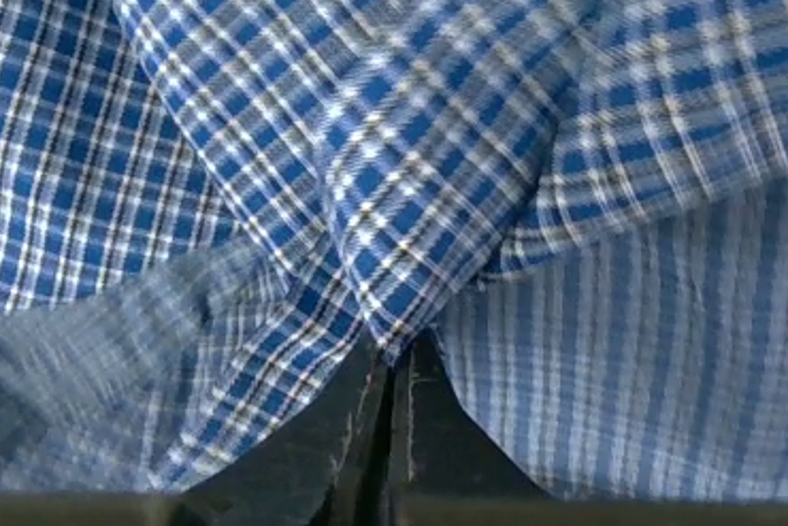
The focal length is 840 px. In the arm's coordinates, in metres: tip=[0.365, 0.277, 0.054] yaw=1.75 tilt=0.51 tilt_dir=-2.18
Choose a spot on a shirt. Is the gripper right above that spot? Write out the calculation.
Shirt: at (639, 69)
Where the gripper would land: (459, 265)
Error right in the picture: about 0.035 m
Error up in the picture: about 0.051 m
Picture right, in the arm's axes = (cos(yaw), sin(yaw)) = (cos(1.75), sin(1.75)) = (-0.178, 0.984)
Picture up, in the arm's axes = (-sin(yaw), cos(yaw)) = (-0.984, -0.178)
Move = error right * picture right + error up * picture up = 0.035 * (-0.178, 0.984) + 0.051 * (-0.984, -0.178) = (-0.056, 0.025) m
Target = tip + move = (0.365, 0.277) + (-0.056, 0.025) = (0.309, 0.302) m
Distance to move = sqrt((-0.056)^2 + 0.025^2) = 0.061 m
Lined up (within 0.02 m)? 0.061 >= 0.02, so no
